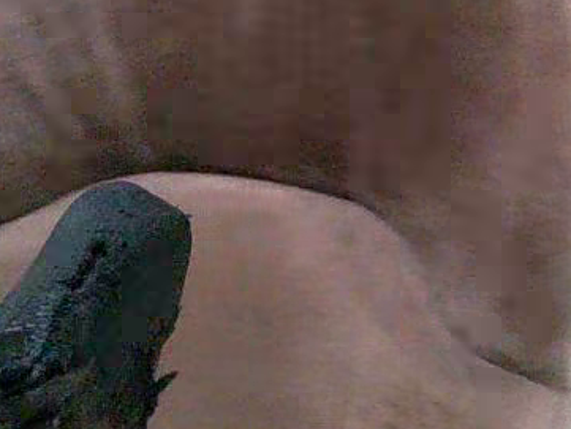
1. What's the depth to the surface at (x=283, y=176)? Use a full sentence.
The camera is separated from the surface at (x=283, y=176) by 83.9 centimetres.
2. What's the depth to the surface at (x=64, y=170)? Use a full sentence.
The camera is separated from the surface at (x=64, y=170) by 86.4 centimetres.
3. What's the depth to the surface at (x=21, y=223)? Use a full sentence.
The camera is separated from the surface at (x=21, y=223) by 83.2 centimetres.
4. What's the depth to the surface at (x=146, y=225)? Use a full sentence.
The camera is separated from the surface at (x=146, y=225) by 8.7 centimetres.
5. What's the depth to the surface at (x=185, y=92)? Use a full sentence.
The camera is separated from the surface at (x=185, y=92) by 82.5 centimetres.
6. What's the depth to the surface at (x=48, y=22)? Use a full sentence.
The camera is separated from the surface at (x=48, y=22) by 79.5 centimetres.
